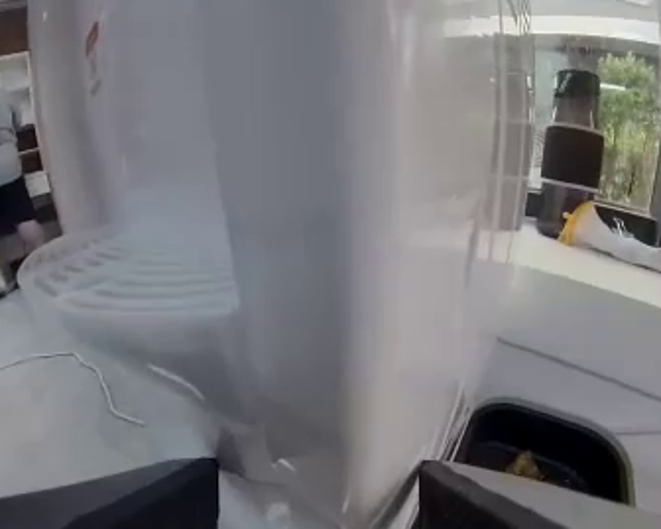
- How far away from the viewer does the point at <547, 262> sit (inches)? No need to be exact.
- about 12 in
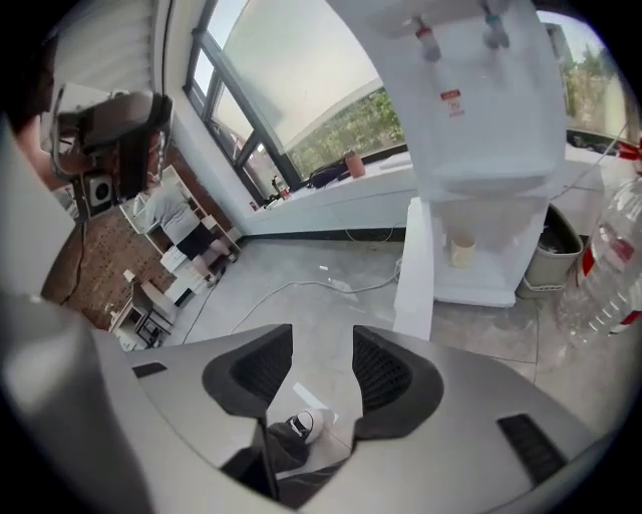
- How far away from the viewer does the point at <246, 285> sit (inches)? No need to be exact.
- about 50 in
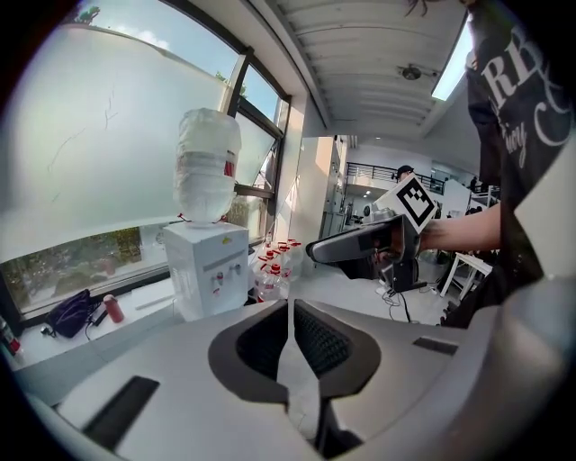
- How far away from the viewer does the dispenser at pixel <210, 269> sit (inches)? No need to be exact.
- about 19 in
